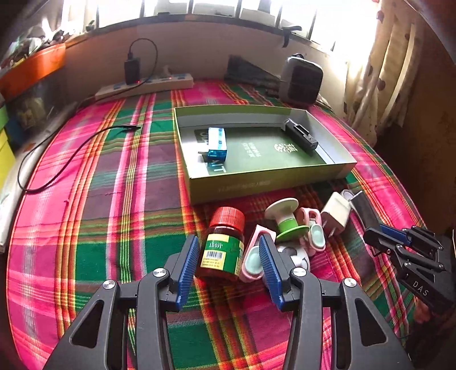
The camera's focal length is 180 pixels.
the red-capped bottle seen at (222, 247) camera range (inches): 4
width (the red-capped bottle seen at (222, 247)) (inches): 1
the red-capped bottle seen at (222, 247) distance from the green box seen at (263, 161) (inches): 6
